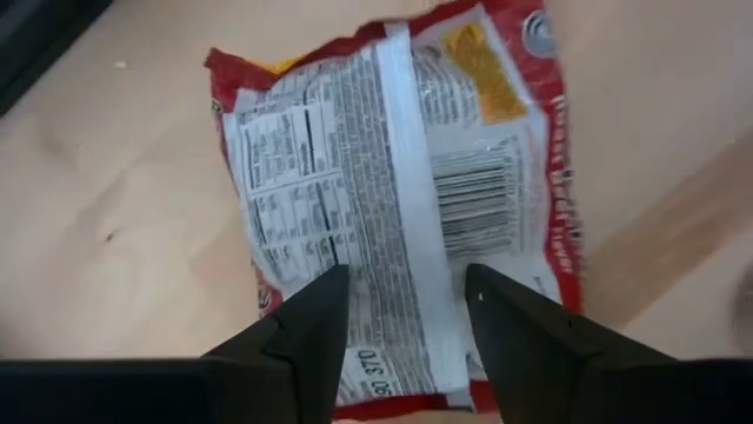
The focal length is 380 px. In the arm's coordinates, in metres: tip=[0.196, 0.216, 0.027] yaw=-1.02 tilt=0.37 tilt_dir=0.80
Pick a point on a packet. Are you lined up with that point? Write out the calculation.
Packet: at (393, 134)
Going straight down, the gripper lands at: (414, 282)
Error right in the image ≈ -0.007 m
Error up in the image ≈ 0.043 m
Image right, in the arm's axes = (cos(yaw), sin(yaw)) = (cos(-1.02), sin(-1.02)) = (0.523, -0.852)
Image up, in the arm's axes = (-sin(yaw), cos(yaw)) = (0.852, 0.523)
Move = error right · image right + error up · image up = -0.007 · (0.523, -0.852) + 0.043 · (0.852, 0.523) = (0.033, 0.028) m
Target = tip + move = (0.196, 0.216) + (0.033, 0.028) = (0.229, 0.244) m
Distance to move = √(0.033² + 0.028²) = 0.043 m
Lined up (within 0.02 m)? 0.043 ≥ 0.02, so no
